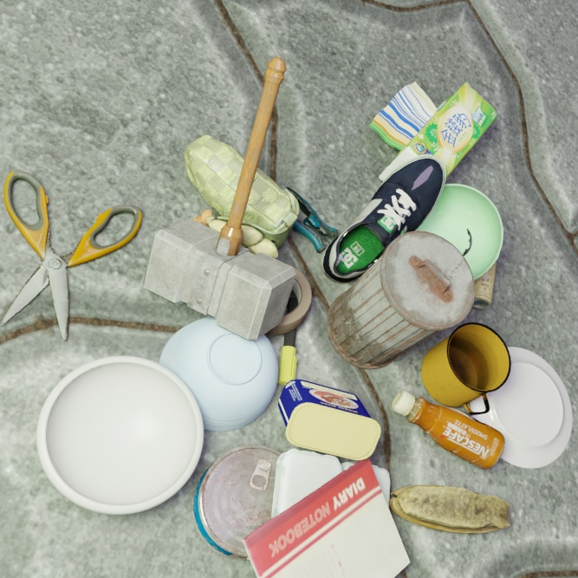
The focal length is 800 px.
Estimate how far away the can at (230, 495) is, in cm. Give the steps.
Opposite edges: (240, 447), (240, 558)
True size across the line of sight ≈ 13.3 cm
Apparent size = 558 - 447 = 111 px
Distance = focal length × true size / apparent size = 800 × 13.3 / 111 = 95.9 cm
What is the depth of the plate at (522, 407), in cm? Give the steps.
Opposite edges: (551, 365), (501, 460)
True size across the line of sight ≈ 16.2 cm
Apparent size = √((551 - 501)² + (460 - 365)²) = 107 px
Distance = focal length × true size / apparent size = 800 × 16.2 / 107 = 121.1 cm
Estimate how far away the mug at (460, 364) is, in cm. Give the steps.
Opposite edges: (430, 396), (502, 338)
True size across the line of sight ≈ 13.1 cm
Apparent size = √((502 - 430)² + (396 - 338)²) = 92 px
Distance = focal length × true size / apparent size = 800 × 13.1 / 92 = 113.9 cm
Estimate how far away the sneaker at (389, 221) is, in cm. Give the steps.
Opposite edges: (438, 160), (335, 280)
True size across the line of sight ≈ 22.2 cm
Apparent size = √((438 - 335)² + (280 - 160)²) = 158 px
Distance = focal length × true size / apparent size = 800 × 22.2 / 158 = 112.4 cm
